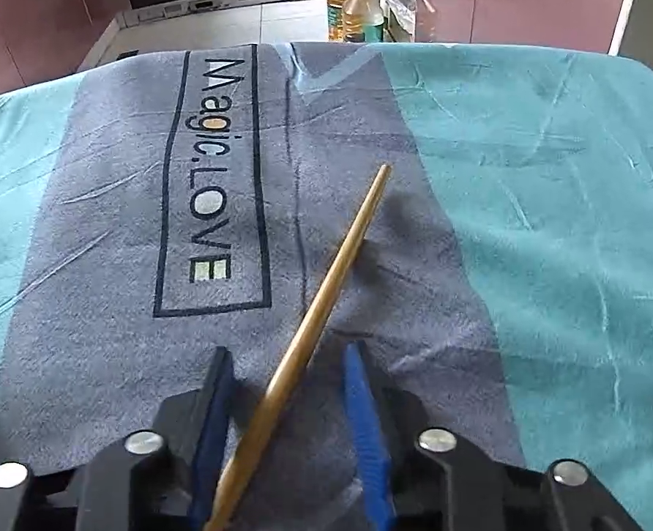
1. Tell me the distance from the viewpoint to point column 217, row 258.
5.9 in.
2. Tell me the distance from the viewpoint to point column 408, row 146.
7.2 in.
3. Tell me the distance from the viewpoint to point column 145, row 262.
5.9 in.
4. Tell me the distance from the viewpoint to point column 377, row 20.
56.2 in.
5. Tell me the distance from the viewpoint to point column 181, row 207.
6.3 in.
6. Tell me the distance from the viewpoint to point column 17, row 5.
41.1 in.
